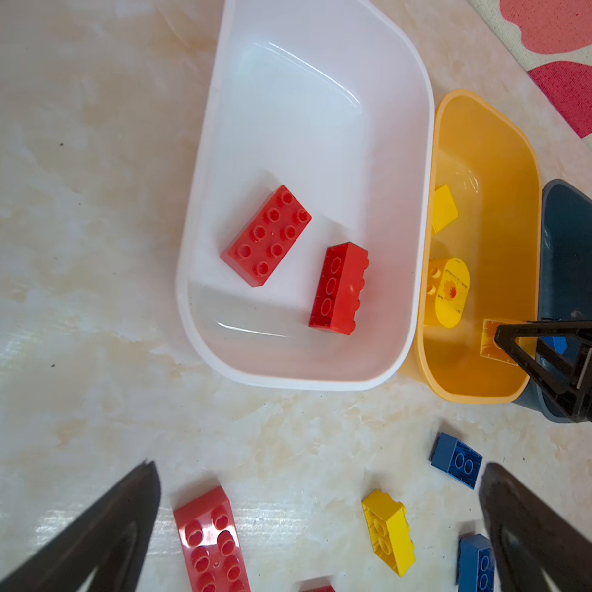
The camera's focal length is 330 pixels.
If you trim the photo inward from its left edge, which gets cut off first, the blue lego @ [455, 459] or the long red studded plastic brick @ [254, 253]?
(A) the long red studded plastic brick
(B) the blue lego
A
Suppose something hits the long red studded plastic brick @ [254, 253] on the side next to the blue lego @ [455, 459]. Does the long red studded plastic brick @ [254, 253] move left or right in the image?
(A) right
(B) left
B
